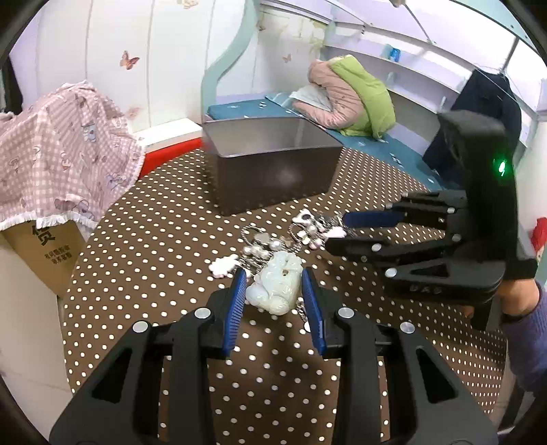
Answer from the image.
Prompt: Camera distance of the pale green jade pendant seen at (275, 286) (cm)? Roughly is fine. Use a full sentence.
Response: The range from the camera to the pale green jade pendant seen at (275, 286) is 11 cm.

Prompt: Let me know the depth of the surface at (172, 125). I need it in cm. Roughly is fine. Use a full sentence.
Response: The distance between the lens and the surface at (172, 125) is 115 cm.

Prompt: Report the depth value at the surface at (366, 87). I need it in cm. Roughly is fine. Use a full sentence.
Response: From the viewpoint of this photo, the surface at (366, 87) is 106 cm away.

Prompt: Are the camera and the surface at (143, 234) more than 34 cm apart?
Response: Nope.

Prompt: Which has the larger depth value, the surface at (222, 233) or the surface at (410, 93)? Use a full sentence.
Response: From the camera's viewpoint, the farther of the surface at (222, 233) and the surface at (410, 93) is the surface at (410, 93).

Prompt: What distance is the surface at (410, 136) from the camera at (cm)? Roughly is fine. Use a full sentence.
Response: The camera sees the surface at (410, 136) at a depth of 131 cm.

